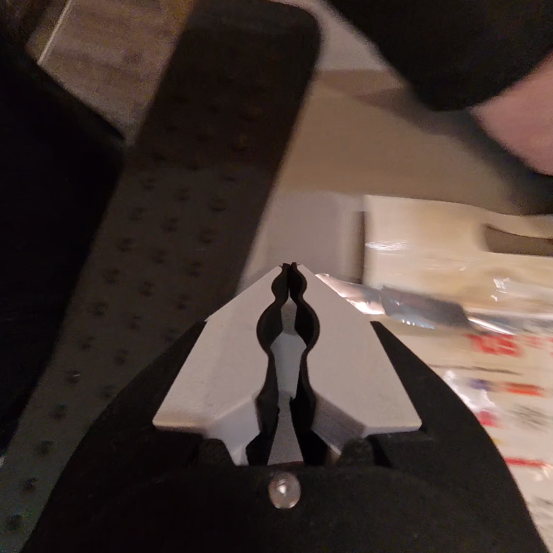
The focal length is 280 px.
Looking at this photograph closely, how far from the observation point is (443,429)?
0.059 metres

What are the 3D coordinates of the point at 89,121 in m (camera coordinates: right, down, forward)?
(-0.147, -0.121, 0.240)

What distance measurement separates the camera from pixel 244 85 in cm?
20.1

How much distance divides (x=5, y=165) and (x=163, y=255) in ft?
0.281

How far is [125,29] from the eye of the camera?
1443 mm

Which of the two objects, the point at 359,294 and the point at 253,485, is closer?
the point at 253,485

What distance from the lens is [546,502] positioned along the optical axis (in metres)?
0.121

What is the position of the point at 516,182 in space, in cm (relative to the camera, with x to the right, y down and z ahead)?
(16.1, -6.1, 18.6)

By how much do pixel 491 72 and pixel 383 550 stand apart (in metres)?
0.180

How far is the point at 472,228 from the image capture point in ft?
0.600

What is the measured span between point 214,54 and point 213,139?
6.3cm

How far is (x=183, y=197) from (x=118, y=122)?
1.427 metres

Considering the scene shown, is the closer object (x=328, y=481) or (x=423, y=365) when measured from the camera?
(x=328, y=481)

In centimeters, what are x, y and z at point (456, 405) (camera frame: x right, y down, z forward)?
(4.4, 3.2, 6.5)

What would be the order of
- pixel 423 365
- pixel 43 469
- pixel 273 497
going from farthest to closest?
pixel 43 469
pixel 423 365
pixel 273 497

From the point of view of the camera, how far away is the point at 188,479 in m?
0.049

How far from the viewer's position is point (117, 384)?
0.166m

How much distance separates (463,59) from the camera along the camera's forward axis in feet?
0.424

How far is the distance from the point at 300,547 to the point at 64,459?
0.605 ft

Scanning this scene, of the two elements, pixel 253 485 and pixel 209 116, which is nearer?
pixel 253 485

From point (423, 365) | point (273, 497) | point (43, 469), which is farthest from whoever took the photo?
point (43, 469)

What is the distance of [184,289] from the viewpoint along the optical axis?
17.4 centimetres

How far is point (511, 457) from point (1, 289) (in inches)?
10.79
